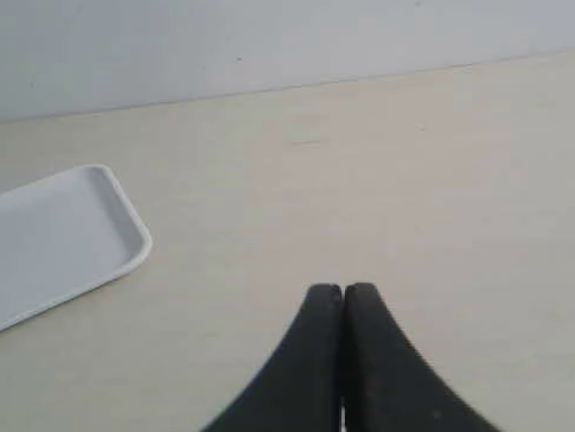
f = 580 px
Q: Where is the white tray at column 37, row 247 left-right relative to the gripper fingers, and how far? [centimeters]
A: Left by 24.0 cm.
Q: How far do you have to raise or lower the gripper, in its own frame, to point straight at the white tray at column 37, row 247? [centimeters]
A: Down by 15.6 cm.
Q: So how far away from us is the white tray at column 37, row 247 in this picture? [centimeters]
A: 47.6 cm.
